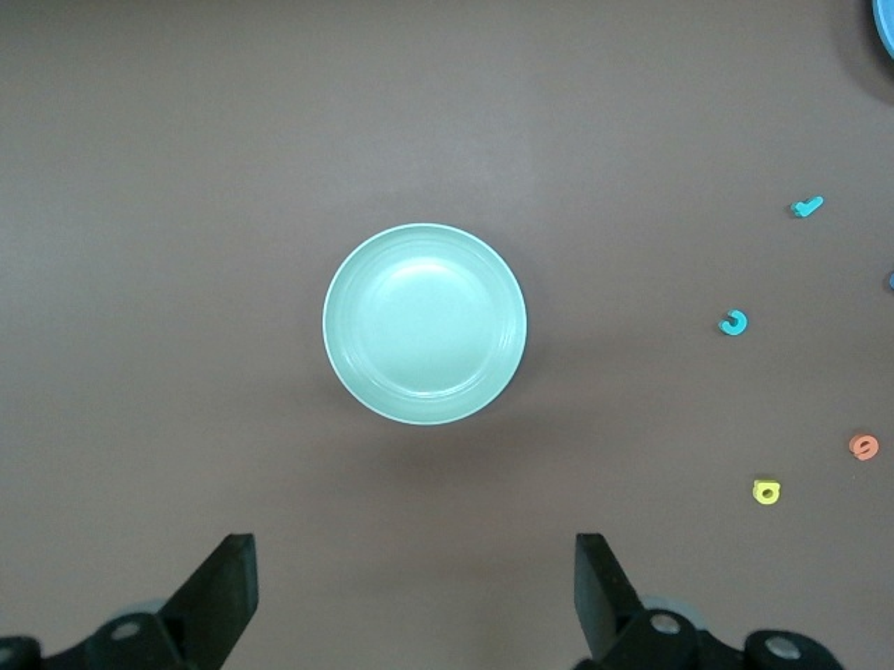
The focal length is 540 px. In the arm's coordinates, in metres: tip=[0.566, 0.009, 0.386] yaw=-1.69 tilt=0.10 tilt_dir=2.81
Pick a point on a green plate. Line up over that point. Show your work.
Green plate: pixel (425, 324)
Spot straight below the gripper: (448, 332)
Offset right in the image ≈ -0.023 m
Offset up in the image ≈ 0.008 m
Image right, in the arm's axes = (cos(yaw), sin(yaw)) = (cos(-1.69), sin(-1.69)) = (-0.119, -0.993)
Image up, in the arm's axes = (-sin(yaw), cos(yaw)) = (0.993, -0.119)
Move = offset right × image right + offset up × image up = -0.023 × (-0.119, -0.993) + 0.008 × (0.993, -0.119) = (0.011, 0.022) m
New position = tip + move = (0.566, 0.009) + (0.011, 0.022) = (0.577, 0.031) m
Distance to move = √(0.011² + 0.022²) = 0.025 m
Already lined up (within 0.02 m)? 0.025 ≥ 0.02, so no
